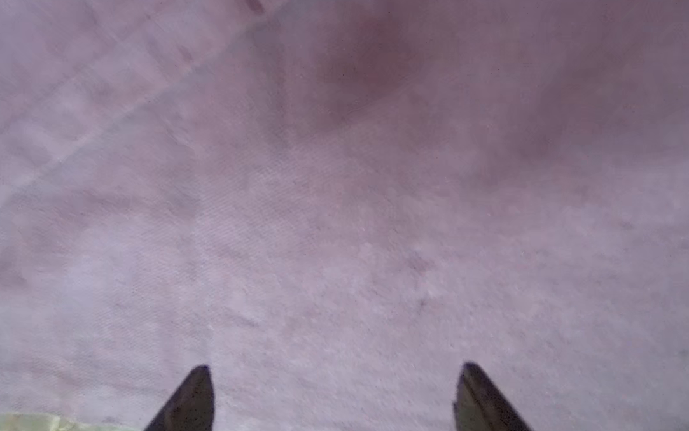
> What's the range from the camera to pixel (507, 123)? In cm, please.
Around 12.7 centimetres.
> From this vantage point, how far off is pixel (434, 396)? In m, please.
0.174 metres or so.
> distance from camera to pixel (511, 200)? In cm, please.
Around 13.7 centimetres.
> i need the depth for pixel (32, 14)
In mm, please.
Roughly 135 millimetres from the viewpoint.
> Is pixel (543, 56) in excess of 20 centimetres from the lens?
no
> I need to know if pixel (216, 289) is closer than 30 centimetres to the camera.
yes
